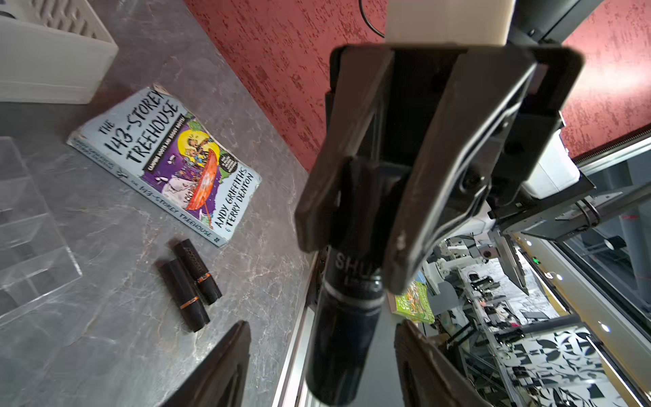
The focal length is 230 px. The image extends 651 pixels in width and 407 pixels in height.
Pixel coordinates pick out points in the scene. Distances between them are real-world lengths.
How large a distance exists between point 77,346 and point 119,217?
11.6cm

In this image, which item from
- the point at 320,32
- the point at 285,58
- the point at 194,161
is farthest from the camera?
the point at 285,58

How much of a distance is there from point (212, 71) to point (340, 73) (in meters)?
0.54

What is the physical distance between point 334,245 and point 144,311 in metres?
0.26

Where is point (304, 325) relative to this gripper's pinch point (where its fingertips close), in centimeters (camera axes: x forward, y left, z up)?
(30.9, 3.3, -15.3)

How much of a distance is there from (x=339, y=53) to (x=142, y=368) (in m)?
0.29

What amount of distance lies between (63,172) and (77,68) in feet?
0.32

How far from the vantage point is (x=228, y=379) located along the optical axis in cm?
6.9

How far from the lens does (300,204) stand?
0.06 metres

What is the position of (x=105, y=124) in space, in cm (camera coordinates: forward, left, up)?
(25.6, 24.3, 8.1)

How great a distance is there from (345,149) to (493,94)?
0.152 ft

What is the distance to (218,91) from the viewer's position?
0.50 metres

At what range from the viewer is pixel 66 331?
0.19m

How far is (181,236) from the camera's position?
29.8 cm

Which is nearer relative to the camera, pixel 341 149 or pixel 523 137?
pixel 341 149

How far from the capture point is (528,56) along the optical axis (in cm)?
7.4

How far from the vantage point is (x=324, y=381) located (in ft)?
0.24

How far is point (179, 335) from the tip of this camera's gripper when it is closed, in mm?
233

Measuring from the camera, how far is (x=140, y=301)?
23.3 centimetres

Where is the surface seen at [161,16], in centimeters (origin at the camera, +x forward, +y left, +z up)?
(45.3, 32.0, 34.4)

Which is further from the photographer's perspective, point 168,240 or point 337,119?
point 168,240

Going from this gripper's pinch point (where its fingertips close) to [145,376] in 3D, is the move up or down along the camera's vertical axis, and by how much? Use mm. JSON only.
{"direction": "down", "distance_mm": 102}

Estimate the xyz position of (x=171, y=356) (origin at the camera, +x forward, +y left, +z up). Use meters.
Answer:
(0.233, 0.155, -0.148)

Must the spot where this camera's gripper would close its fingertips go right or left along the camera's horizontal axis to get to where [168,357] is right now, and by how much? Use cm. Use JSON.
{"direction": "left", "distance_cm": 15.6}

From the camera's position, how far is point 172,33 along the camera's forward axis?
0.46 meters

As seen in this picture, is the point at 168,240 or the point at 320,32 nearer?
the point at 168,240

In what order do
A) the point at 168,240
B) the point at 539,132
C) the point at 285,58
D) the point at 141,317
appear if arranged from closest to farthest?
the point at 539,132 < the point at 141,317 < the point at 168,240 < the point at 285,58
